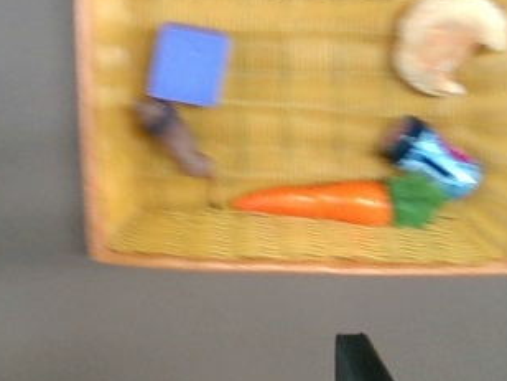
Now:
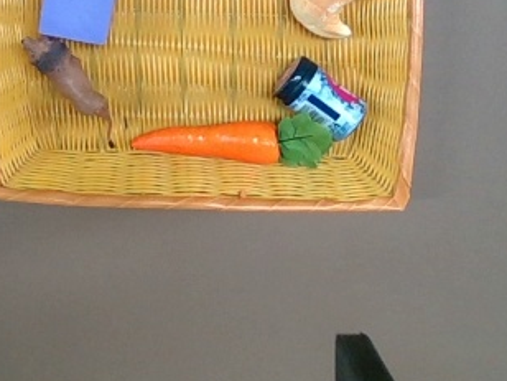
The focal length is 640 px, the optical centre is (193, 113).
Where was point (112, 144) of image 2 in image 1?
[213, 203]
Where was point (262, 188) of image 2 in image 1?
[372, 251]
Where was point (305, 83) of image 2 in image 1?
[412, 141]
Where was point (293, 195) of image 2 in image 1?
[405, 258]
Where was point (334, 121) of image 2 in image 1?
[445, 180]
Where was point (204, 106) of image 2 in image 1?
[308, 165]
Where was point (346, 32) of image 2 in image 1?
[456, 90]
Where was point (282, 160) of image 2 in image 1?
[391, 221]
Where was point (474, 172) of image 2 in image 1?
out of view
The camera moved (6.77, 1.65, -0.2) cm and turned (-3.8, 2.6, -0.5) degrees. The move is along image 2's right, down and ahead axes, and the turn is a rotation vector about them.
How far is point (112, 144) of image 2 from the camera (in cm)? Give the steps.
Same point in image 1: (213, 203)
Lens distortion: small
Corrected for the turn = (213, 203) rotated by (3.8, -2.6, 0.5) degrees = (183, 160)
Disparity in x = 183 - 112 = 71 px
Pixels from centre = 183 - 193 = -10 px
Depth = (focal length * move right - pixels from centre * move ahead) / disparity = (640 * 6.77 - (-10) * (-0.2)) / 71 = (4332.8 - 2) / 71 = 4330.8 / 71 = 61.0 cm
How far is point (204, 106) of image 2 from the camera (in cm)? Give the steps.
Same point in image 1: (308, 165)
Lens distortion: small
Corrected for the turn = (308, 165) rotated by (3.8, -2.6, 0.5) degrees = (278, 123)
Disparity in x = 278 - 204 = 74 px
Pixels from centre = 278 - 193 = 85 px
Depth = (focal length * move right - pixels from centre * move ahead) / disparity = (640 * 6.77 - 85 * (-0.2)) / 74 = (4332.8 - (-17)) / 74 = 4349.8 / 74 = 58.8 cm
